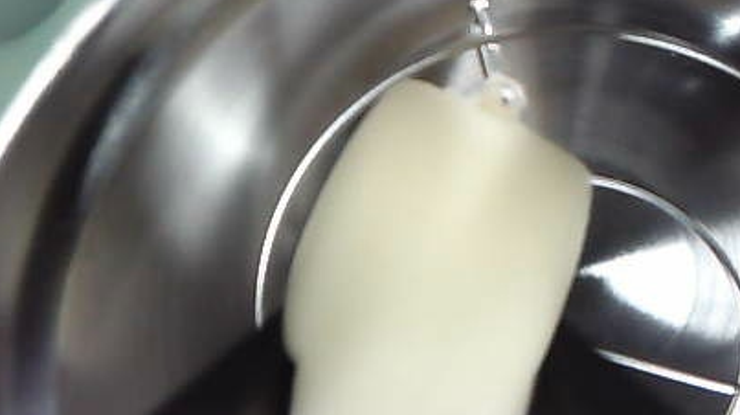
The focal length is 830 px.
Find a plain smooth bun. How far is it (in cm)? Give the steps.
Pixel: (432, 302)
Opposite edges: (290, 265), (545, 352)
Size in the image = √((545 - 290)² + (352 - 265)²) = 269 px
Physical size ≈ 3.2 cm
Depth = focal length · physical size / size in the image = 830 · 3.2 / 269 = 9.9 cm
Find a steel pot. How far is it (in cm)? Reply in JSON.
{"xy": [155, 63], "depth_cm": 9.8}
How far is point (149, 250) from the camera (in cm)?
12.0
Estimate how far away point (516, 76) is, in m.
0.148
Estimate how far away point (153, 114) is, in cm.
10.7
